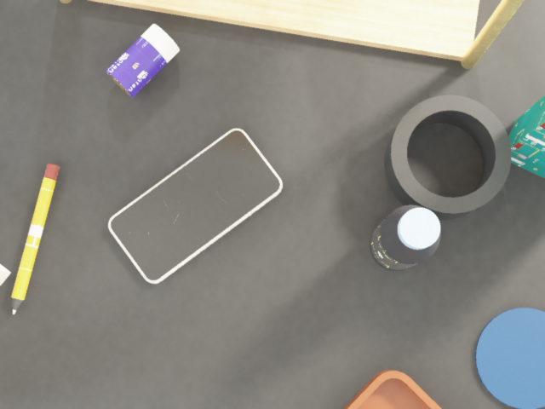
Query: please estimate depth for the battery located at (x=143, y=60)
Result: 791 mm
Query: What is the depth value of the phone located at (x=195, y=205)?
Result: 797 mm
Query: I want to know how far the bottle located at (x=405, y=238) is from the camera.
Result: 662 mm
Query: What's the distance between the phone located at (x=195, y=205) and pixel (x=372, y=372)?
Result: 215 mm
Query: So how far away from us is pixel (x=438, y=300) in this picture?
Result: 793 mm
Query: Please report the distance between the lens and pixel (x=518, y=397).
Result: 777 mm
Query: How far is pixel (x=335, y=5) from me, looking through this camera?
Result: 819 mm
